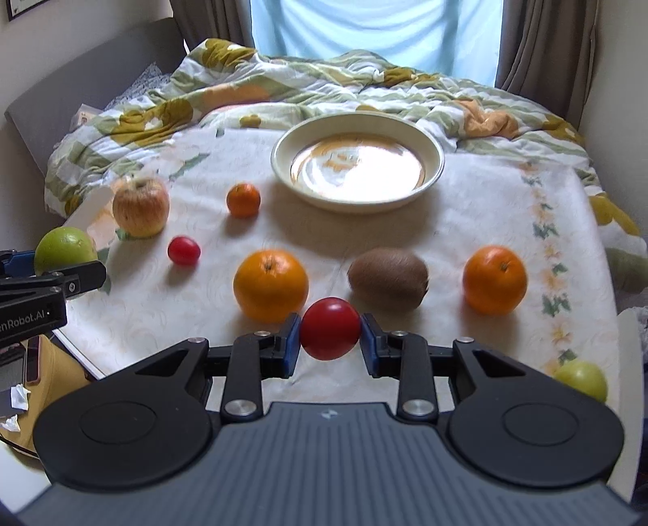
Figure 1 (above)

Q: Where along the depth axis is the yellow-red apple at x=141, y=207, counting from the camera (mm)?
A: 268 mm
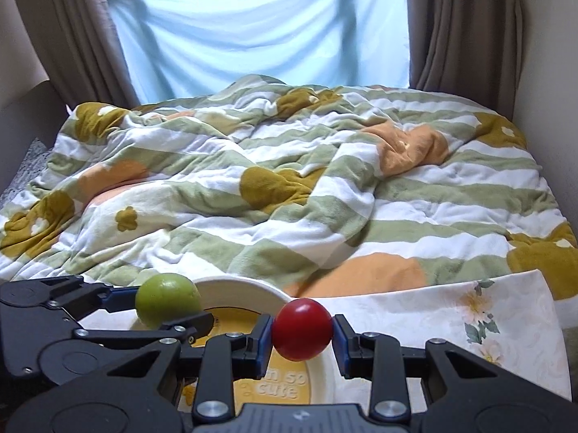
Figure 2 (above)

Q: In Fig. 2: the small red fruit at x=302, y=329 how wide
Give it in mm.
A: 29 mm
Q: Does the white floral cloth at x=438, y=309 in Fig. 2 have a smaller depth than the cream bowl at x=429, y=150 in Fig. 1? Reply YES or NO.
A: YES
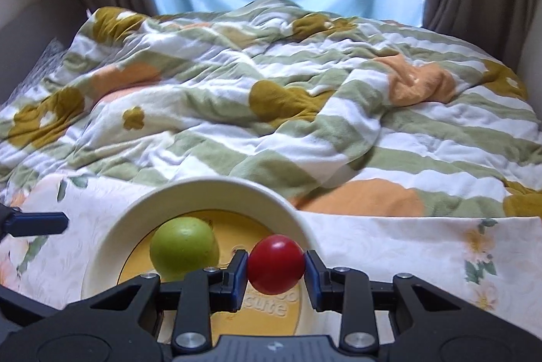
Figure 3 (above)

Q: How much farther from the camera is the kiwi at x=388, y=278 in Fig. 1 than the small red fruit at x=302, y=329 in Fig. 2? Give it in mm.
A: 88 mm
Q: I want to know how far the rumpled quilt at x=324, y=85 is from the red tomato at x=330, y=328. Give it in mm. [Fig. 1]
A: 954 mm
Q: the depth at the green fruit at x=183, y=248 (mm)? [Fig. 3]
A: 189 mm
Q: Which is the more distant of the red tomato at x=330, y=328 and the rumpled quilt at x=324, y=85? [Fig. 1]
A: the rumpled quilt
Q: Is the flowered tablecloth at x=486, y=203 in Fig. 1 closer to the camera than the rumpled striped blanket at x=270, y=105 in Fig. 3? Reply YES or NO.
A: YES
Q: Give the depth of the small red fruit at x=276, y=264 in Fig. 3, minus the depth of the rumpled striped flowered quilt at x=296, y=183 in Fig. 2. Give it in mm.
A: -499 mm
